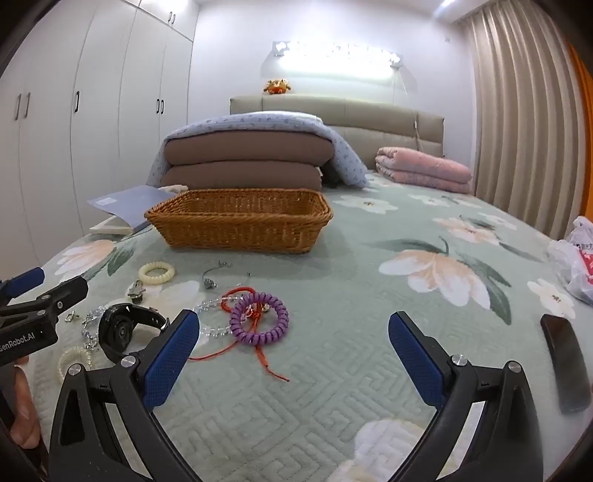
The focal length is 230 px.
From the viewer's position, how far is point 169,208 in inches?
14.23

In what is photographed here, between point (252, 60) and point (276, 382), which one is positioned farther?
point (252, 60)

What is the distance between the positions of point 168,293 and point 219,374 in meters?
0.130

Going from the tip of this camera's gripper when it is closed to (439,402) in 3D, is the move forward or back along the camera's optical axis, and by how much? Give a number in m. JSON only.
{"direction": "back", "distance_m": 0.077}

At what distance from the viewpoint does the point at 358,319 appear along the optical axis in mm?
208

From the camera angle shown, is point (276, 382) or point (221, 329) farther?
point (221, 329)

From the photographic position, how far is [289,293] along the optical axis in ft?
0.804

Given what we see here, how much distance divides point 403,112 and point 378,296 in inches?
76.65

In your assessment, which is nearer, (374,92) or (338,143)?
(338,143)

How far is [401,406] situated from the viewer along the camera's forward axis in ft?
0.393

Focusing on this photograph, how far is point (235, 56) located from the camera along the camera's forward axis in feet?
5.043

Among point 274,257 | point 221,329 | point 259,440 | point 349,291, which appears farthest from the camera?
point 274,257

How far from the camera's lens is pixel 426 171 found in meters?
1.167

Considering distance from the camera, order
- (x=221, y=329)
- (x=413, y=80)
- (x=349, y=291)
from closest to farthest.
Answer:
1. (x=221, y=329)
2. (x=349, y=291)
3. (x=413, y=80)

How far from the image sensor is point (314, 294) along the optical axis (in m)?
0.245

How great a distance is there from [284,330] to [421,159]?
137.0 centimetres

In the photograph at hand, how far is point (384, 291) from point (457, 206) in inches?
31.88

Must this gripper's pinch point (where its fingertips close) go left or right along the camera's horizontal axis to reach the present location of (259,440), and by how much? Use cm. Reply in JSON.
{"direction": "left", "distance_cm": 2.3}

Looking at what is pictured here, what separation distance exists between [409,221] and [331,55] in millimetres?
1926

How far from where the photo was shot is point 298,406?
0.416 feet

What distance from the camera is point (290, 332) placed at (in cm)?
19.3

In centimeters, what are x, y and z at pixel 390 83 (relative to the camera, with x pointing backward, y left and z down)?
(-156.2, -87.6, -150.3)

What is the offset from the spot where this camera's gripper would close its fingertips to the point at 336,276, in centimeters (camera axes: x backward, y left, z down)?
(-15.0, -4.9, 0.1)

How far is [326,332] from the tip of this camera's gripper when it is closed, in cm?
8.0

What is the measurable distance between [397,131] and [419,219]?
4.900ft

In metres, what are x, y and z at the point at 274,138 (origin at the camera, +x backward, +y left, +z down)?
(-0.720, 0.075, -0.375)

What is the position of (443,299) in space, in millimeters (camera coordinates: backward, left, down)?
(-230, -180, 65)
